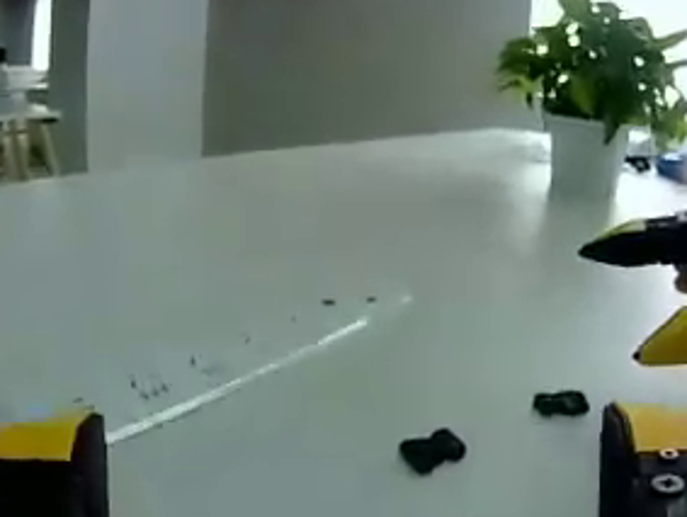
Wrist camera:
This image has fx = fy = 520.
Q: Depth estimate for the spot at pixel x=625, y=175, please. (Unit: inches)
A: around 39.2 inches
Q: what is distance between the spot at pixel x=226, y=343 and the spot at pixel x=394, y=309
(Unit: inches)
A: around 5.2 inches
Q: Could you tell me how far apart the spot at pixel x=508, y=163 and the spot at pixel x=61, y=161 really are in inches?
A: around 88.7 inches
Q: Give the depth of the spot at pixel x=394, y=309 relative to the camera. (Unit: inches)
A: around 15.6 inches
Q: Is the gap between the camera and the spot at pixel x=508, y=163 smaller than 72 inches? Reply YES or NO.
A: YES
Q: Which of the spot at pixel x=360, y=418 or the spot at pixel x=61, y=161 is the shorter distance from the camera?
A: the spot at pixel x=360, y=418
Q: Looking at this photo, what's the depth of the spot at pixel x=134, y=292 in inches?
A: around 15.3 inches
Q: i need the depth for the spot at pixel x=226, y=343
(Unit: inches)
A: around 13.1 inches
